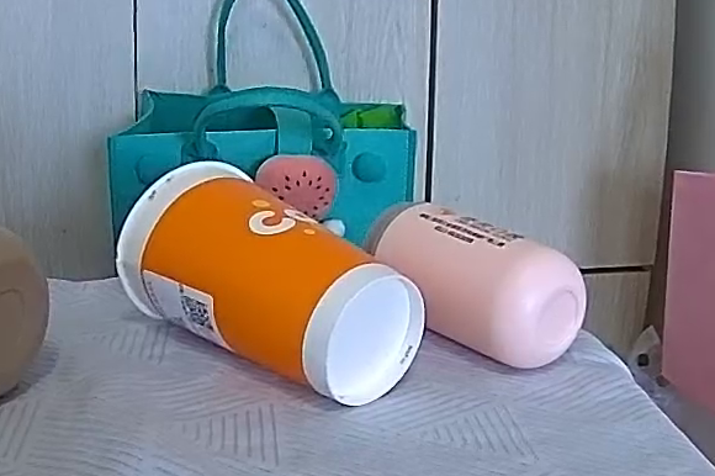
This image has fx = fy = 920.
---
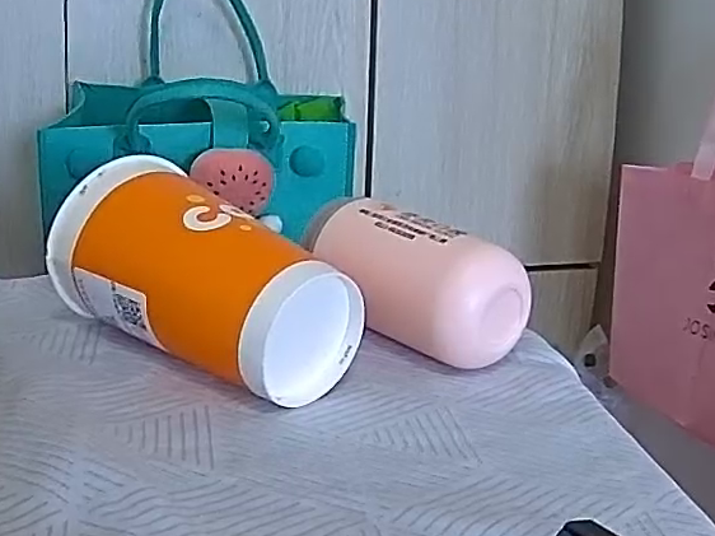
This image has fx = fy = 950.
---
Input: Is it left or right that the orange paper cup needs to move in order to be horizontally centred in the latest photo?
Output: right
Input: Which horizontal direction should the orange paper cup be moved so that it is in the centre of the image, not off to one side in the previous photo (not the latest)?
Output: right
